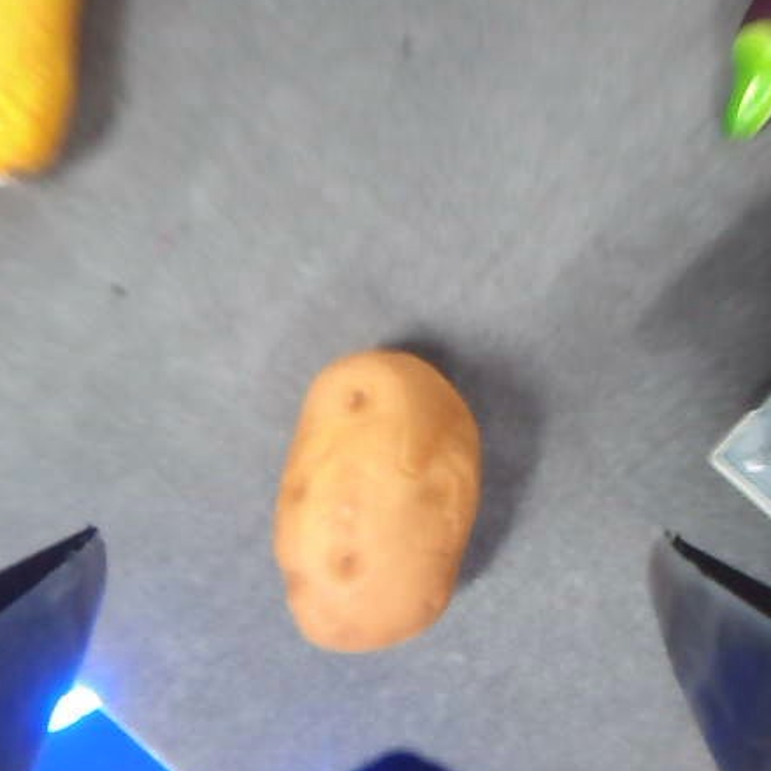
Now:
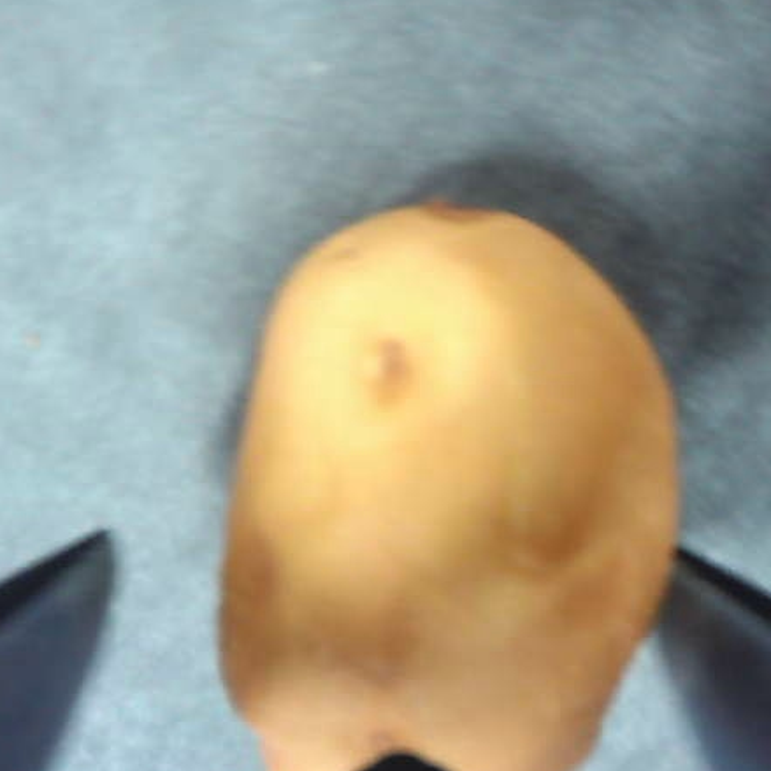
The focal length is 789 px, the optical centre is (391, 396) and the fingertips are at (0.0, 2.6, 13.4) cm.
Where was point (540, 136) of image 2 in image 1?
[430, 332]
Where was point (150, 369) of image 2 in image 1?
[239, 438]
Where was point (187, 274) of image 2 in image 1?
[262, 392]
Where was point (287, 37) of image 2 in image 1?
[318, 290]
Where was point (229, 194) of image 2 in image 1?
[287, 355]
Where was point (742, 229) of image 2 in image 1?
[522, 375]
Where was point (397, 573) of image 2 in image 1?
[354, 475]
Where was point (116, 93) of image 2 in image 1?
[240, 310]
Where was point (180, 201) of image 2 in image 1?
[264, 357]
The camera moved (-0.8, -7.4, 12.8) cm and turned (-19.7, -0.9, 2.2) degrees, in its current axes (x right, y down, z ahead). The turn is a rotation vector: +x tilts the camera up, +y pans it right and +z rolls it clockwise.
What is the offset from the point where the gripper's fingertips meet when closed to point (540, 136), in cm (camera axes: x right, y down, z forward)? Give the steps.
Same point in image 1: (430, 332)
Lens distortion: small
Corrected for the turn = (430, 332) rotated by (19.7, 0.9, -2.2) degrees = (439, 37)
Parallax in x = 439 − 540 = -101 px
Pixels from centre = 439 − 391 = 48 px
Depth = (focal length × move right − pixels from centre × move ahead) ÷ parallax = (789 × (-0.8) − 48 × 12.8) ÷ (-101) = (-631.2 − 614.4) ÷ (-101) = -1245.6 ÷ (-101) = 12.3 cm
Right of the camera = (x − centre x) × depth ÷ focal length = (540 − 391) × 12.3 ÷ 789 = 2.3 cm
Down from the camera = (y − centre y) × depth ÷ focal length = (136 − 396) × 12.3 ÷ 789 = -4.1 cm
From the fingertips = (right, down, depth) − fingertips = (2.3, -4.1, 12.3) − (0.0, 2.6, 13.4) = (2.3, -6.7, -1.1) cm
Would closing now pinch that exact spot? no
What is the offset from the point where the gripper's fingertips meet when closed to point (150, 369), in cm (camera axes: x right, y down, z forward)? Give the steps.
Same point in image 1: (239, 438)
Lens distortion: small
Corrected for the turn = (239, 438) rotated by (19.7, 0.9, -2.2) degrees = (242, 166)
Parallax in y = 166 − 369 = -203 px
Pixels from centre = 166 − 396 = -230 px
Depth = (focal length × move down − pixels from centre × move ahead) ÷ parallax = (789 × (-7.4) − (-230) × 12.8) ÷ (-203) = (-5838.6 − (-2944)) ÷ (-203) = -2894.6 ÷ (-203) = 14.3 cm
Right of the camera = (x − centre x) × depth ÷ focal length = (150 − 391) × 14.3 ÷ 789 = -4.4 cm
Down from the camera = (y − centre y) × depth ÷ focal length = (369 − 396) × 14.3 ÷ 789 = -0.5 cm
From the fingertips = (right, down, depth) − fingertips = (-4.4, -0.5, 14.3) − (0.0, 2.6, 13.4) = (-4.4, -3.1, 0.9) cm
Would closing now pinch that exact spot? no
